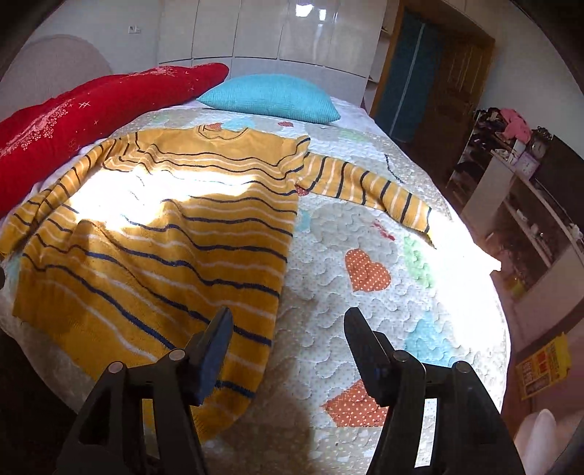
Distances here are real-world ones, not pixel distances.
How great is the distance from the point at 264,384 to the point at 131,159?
17.51 inches

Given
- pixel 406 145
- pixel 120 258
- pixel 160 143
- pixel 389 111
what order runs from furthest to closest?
pixel 406 145 > pixel 389 111 > pixel 160 143 > pixel 120 258

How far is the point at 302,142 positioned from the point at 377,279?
27.9 cm

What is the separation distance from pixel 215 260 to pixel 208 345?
0.132 metres

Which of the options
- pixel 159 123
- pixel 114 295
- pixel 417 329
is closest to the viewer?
pixel 114 295

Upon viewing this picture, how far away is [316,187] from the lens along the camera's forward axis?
1.094 ft

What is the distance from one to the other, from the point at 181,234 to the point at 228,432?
0.186m

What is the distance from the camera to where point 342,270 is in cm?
23.7

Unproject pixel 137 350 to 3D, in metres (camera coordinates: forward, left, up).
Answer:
(0.132, 0.116, -0.076)

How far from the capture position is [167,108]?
63.4cm

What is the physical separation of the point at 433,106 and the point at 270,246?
3.291 m

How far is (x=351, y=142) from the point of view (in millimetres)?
502

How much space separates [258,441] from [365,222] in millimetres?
288

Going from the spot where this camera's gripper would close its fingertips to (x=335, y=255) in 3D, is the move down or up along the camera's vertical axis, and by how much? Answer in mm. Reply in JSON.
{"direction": "up", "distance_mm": 33}

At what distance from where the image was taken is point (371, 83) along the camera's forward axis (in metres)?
1.937

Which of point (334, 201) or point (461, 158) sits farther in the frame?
point (461, 158)

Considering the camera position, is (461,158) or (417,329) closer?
(417,329)

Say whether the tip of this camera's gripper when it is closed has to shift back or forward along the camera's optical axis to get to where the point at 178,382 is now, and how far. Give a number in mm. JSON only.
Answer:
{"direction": "back", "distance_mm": 71}

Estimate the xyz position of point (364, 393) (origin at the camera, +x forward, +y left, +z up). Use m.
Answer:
(0.155, -0.064, -0.120)

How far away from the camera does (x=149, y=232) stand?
0.217m

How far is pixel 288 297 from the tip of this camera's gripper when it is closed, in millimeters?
78

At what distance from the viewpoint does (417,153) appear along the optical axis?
2.492 meters

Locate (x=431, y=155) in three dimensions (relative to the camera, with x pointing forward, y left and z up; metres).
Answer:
(2.205, -1.791, 1.203)

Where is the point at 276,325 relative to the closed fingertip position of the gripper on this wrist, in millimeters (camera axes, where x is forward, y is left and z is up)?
(57, 11, -27)

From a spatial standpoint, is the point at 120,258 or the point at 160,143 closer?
the point at 120,258

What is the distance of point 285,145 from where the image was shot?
405 mm

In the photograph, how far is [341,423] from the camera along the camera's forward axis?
0.140 meters
